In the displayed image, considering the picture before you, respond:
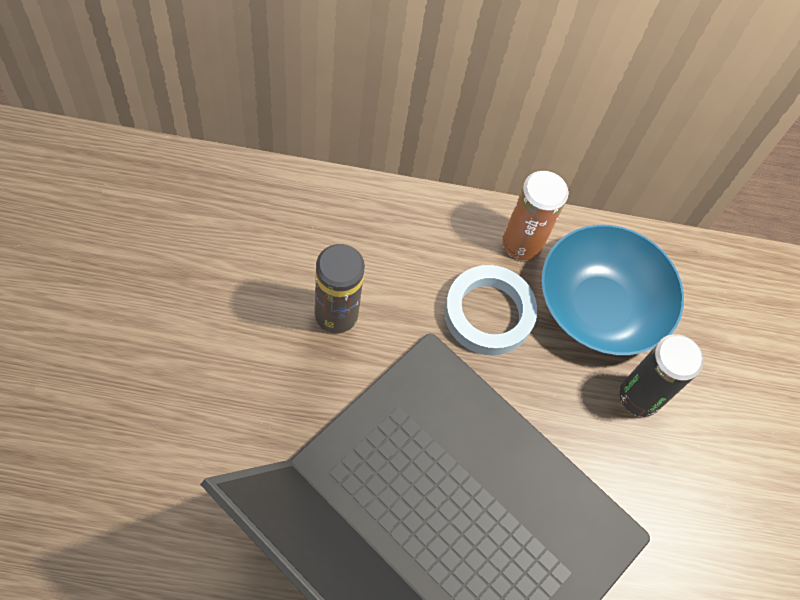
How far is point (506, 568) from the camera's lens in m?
0.991

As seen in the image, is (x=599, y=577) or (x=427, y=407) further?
(x=427, y=407)

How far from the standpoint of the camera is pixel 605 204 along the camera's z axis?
179.5 cm

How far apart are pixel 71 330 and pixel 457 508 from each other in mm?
492

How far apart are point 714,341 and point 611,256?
0.542ft

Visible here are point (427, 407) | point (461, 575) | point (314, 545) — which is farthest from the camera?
point (427, 407)

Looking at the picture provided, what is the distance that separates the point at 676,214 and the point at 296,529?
1.185 m

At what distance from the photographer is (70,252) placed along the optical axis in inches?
43.94

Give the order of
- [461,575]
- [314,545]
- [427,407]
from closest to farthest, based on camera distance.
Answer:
[314,545], [461,575], [427,407]

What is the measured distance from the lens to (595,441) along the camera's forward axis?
1.077 meters

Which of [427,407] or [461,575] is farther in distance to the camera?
[427,407]

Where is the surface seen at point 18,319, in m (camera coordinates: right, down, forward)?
(-0.446, 0.023, 1.073)

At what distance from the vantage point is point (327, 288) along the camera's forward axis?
99.7cm

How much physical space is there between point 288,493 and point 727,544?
0.502m

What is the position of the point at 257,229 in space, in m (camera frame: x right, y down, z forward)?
(-0.179, -0.089, 1.154)

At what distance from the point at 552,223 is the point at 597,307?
0.133 m

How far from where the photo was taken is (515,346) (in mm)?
1106

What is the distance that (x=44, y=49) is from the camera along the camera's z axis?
1616 millimetres

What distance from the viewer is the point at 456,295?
1114mm

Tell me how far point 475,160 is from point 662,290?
2.171 ft

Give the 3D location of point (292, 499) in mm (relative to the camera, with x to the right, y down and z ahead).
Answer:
(-108, 201, 925)

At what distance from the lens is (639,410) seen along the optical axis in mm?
1076
